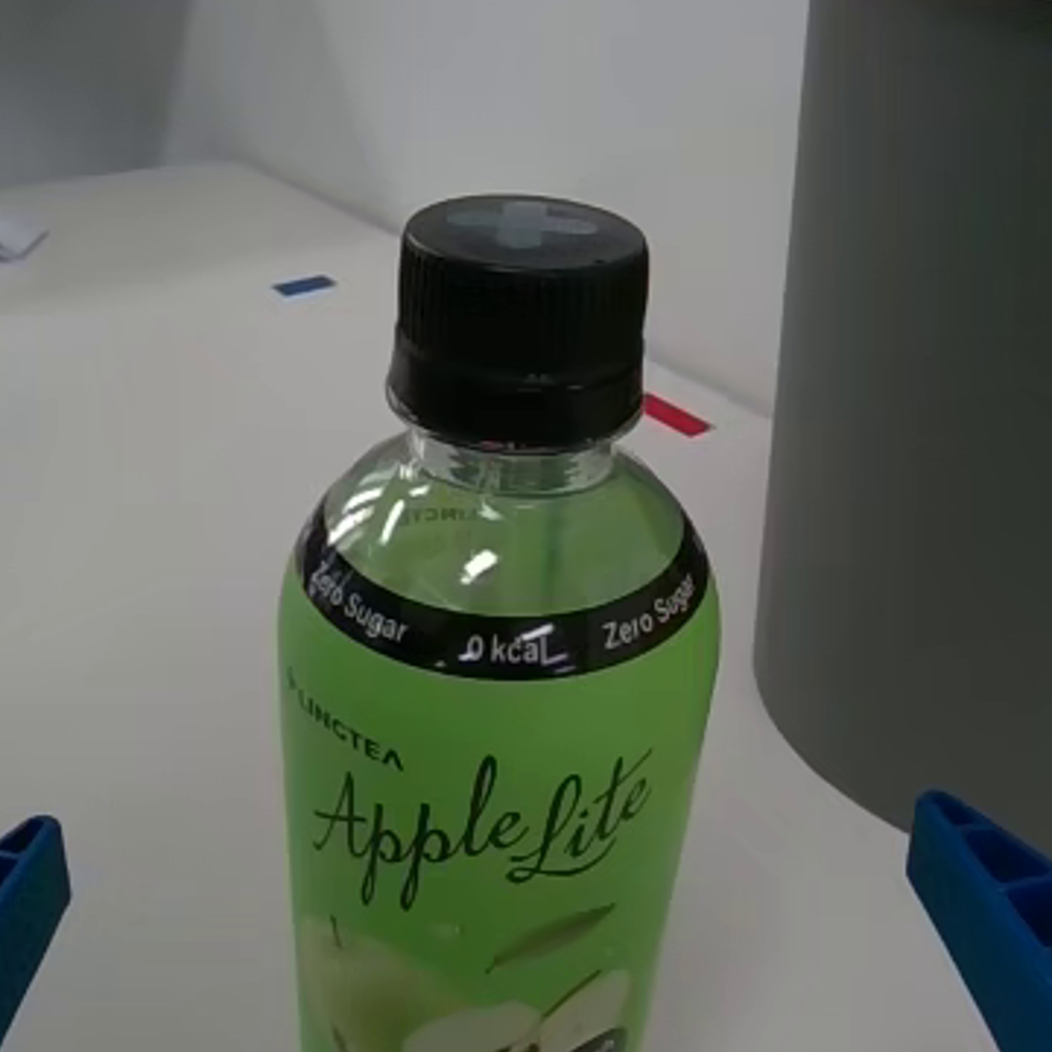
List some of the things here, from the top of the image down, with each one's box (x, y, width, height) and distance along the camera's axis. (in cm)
blue tape piece: [272, 275, 64, 23]; 68.3 cm
red tape piece: [643, 392, 70, 46]; 56.7 cm

